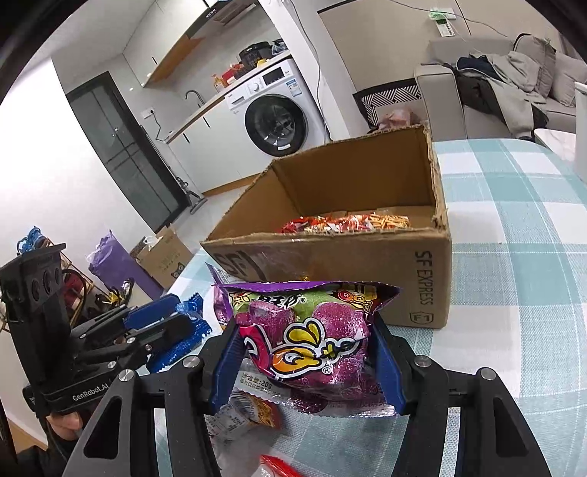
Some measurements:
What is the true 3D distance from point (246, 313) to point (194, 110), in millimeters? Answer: 3018 millimeters
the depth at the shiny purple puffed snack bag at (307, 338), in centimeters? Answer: 8.5 centimeters
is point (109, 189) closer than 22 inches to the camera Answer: no
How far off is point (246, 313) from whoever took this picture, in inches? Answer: 3.8 inches
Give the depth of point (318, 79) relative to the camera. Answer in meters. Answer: 1.208 meters
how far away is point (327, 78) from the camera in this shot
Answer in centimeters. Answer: 121.9 centimeters
